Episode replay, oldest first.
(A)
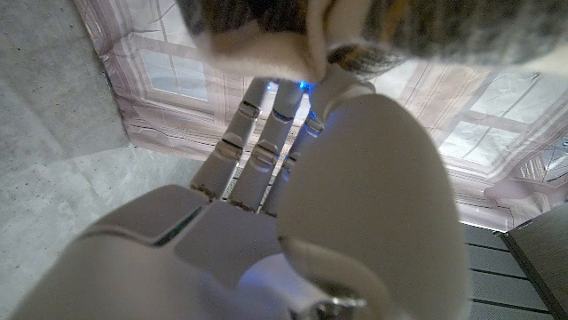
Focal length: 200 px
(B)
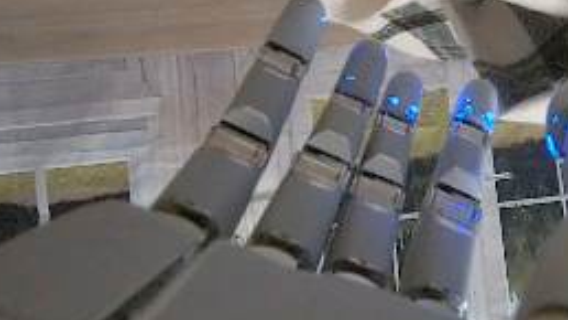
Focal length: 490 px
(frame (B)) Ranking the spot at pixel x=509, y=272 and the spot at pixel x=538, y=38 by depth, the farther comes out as the spot at pixel x=509, y=272.
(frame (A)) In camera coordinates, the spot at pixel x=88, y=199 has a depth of 26.2 inches.
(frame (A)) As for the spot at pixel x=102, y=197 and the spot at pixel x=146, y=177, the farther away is the spot at pixel x=146, y=177.
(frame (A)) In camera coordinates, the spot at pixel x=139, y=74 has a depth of 23.1 inches.
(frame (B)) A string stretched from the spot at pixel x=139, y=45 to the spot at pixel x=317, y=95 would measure 6.8 inches.
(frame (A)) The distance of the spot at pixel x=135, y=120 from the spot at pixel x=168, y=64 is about 11.4 inches.
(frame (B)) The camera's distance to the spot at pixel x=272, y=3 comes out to 15.3 inches.
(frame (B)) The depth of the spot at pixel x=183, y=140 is 21.6 inches.
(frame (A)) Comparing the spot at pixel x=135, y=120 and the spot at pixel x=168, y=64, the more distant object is the spot at pixel x=135, y=120.
